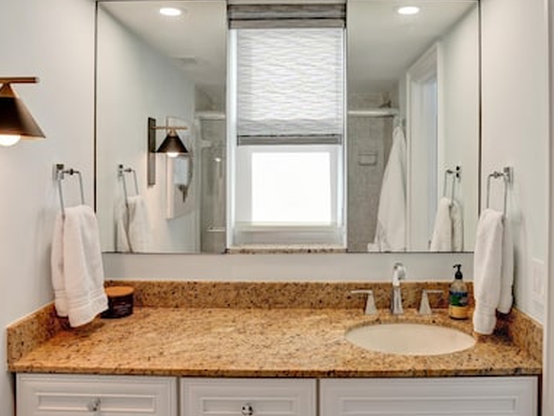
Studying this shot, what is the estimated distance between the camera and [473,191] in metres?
2.16

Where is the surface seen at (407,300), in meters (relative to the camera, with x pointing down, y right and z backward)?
(0.39, 0.56, -2.19)

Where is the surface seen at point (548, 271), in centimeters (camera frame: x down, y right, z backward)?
(19, 81, -149)

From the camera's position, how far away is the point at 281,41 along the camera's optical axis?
2224 mm

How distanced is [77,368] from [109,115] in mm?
1095

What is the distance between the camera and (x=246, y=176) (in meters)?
2.29

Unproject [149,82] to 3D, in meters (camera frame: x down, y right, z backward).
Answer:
(-0.56, -0.56, -2.29)

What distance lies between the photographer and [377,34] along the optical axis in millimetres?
2167

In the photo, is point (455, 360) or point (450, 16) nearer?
point (455, 360)

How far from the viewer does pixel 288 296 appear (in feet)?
7.36

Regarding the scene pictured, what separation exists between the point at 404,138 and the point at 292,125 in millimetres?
493

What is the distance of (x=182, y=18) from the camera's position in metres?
2.23

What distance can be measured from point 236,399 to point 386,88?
4.48 ft

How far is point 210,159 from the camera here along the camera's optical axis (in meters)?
2.28

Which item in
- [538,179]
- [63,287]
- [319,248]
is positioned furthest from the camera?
[319,248]

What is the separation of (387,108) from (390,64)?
0.19 m

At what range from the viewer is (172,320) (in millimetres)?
2139

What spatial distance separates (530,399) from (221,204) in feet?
4.52

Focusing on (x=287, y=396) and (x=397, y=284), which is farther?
(x=397, y=284)

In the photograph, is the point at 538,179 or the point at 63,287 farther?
the point at 63,287

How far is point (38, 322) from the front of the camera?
1.89 m

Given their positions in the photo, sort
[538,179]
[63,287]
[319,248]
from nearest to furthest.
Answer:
[538,179], [63,287], [319,248]

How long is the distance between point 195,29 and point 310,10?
1.67ft
